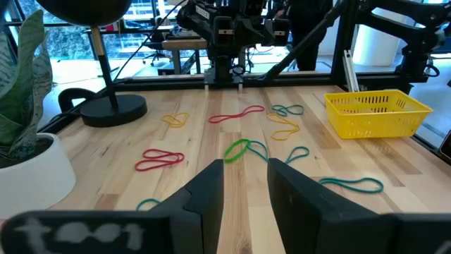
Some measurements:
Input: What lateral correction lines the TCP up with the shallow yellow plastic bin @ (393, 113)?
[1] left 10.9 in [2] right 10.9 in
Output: 2
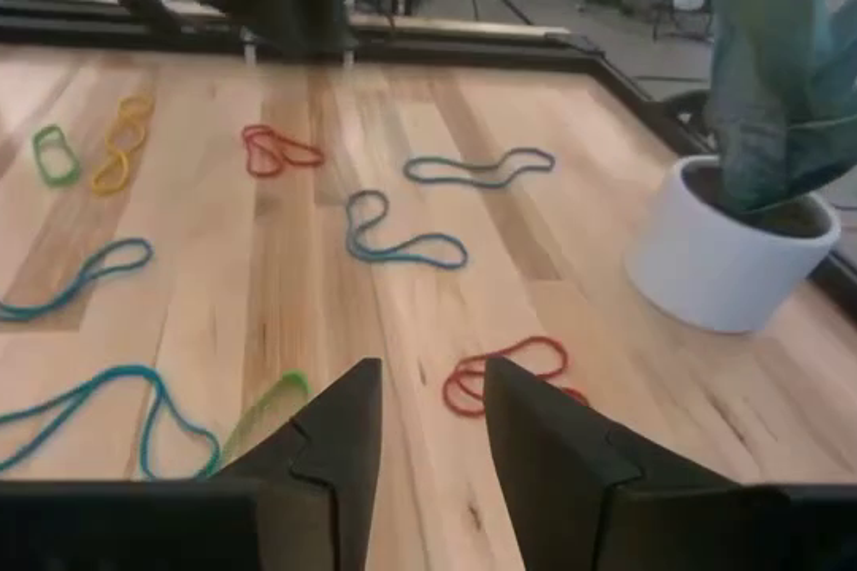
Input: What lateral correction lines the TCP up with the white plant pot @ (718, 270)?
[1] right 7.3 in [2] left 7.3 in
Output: 1
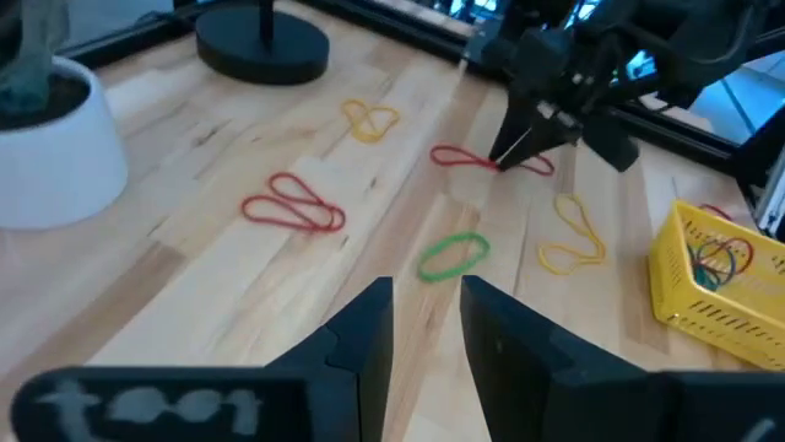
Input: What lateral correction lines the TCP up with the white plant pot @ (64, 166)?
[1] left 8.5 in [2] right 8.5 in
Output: 1
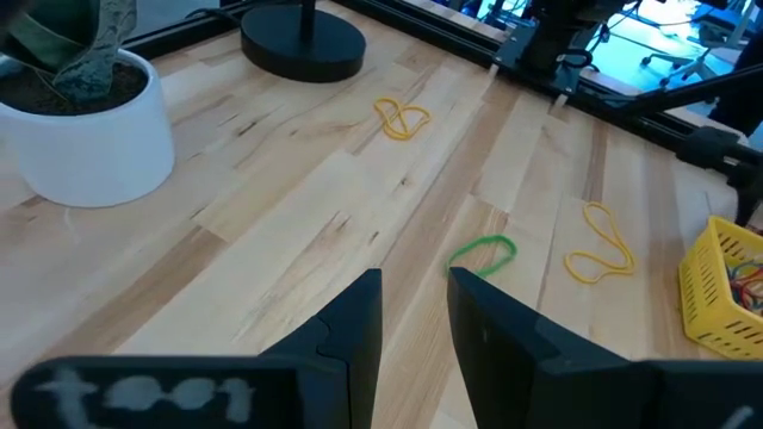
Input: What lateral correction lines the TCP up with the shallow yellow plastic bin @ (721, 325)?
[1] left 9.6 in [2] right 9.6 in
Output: 2
